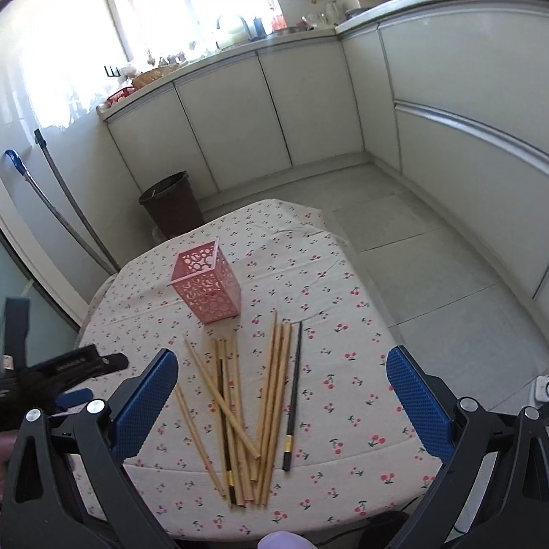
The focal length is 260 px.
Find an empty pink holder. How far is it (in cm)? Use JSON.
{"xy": [207, 287], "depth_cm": 36.0}
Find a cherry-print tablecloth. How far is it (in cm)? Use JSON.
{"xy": [354, 380], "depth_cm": 27.8}
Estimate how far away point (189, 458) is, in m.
0.25
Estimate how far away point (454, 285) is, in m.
0.62
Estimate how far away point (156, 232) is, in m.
1.12
